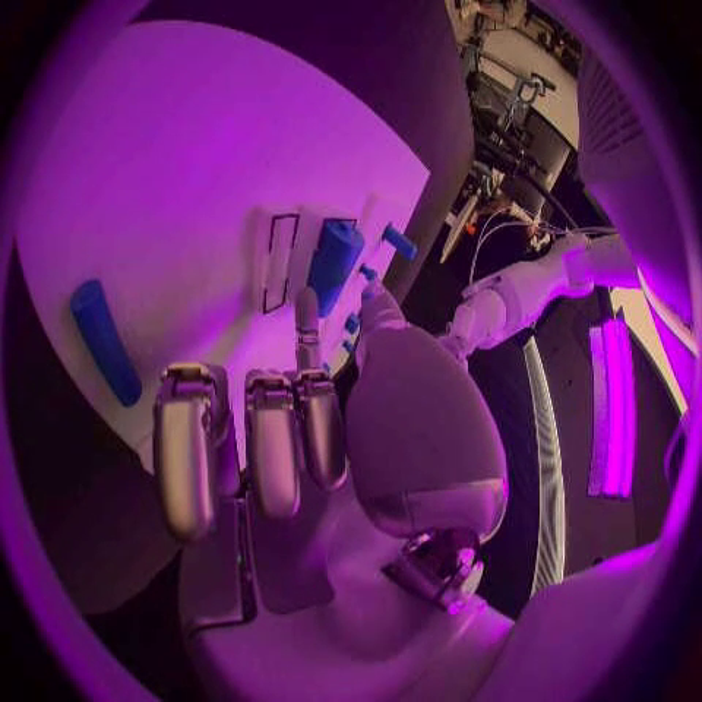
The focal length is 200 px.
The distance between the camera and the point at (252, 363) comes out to 16.4 cm.
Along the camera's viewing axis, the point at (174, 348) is 8.8 cm out.
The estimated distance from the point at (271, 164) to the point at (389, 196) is 15.6 cm.
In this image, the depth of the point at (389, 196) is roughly 19.3 cm.
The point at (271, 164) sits 8.0 cm from the camera.
